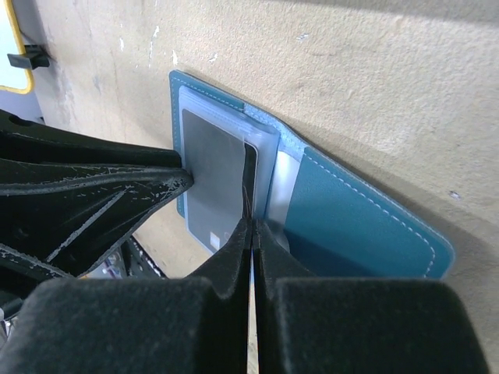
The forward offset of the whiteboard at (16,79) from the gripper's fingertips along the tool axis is 10.2 inches.
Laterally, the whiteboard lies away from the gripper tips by 11.4 inches left.
